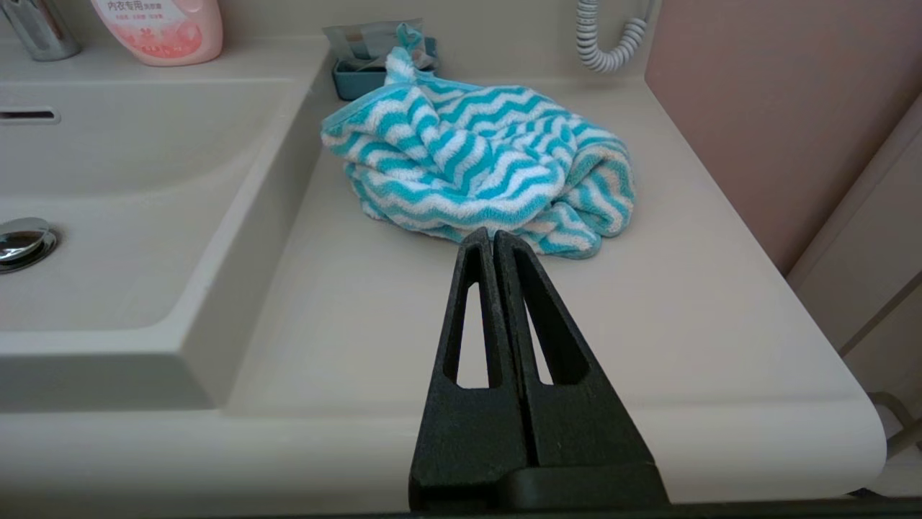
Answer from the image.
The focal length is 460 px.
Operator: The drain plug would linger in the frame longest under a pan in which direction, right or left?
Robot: Left
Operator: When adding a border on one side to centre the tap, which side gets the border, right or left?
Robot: Left
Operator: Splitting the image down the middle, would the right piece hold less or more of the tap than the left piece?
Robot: Less
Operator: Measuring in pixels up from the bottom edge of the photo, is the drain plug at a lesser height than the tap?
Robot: Yes
